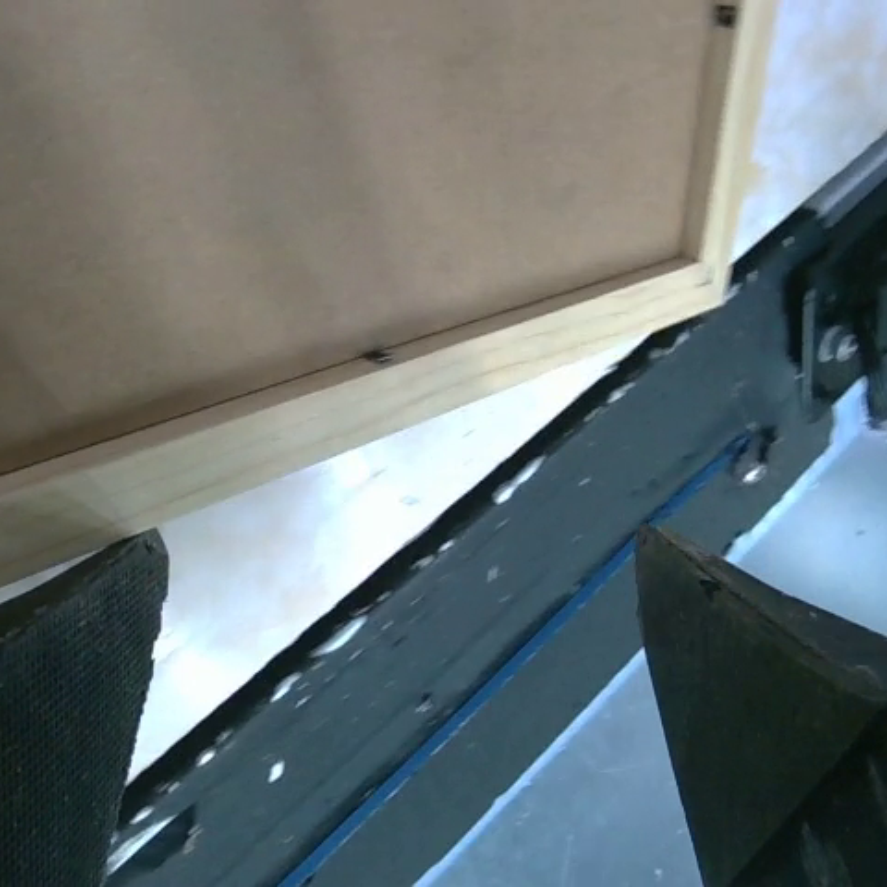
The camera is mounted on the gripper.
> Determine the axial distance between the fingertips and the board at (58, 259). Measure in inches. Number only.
0.6
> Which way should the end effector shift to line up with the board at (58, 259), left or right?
left
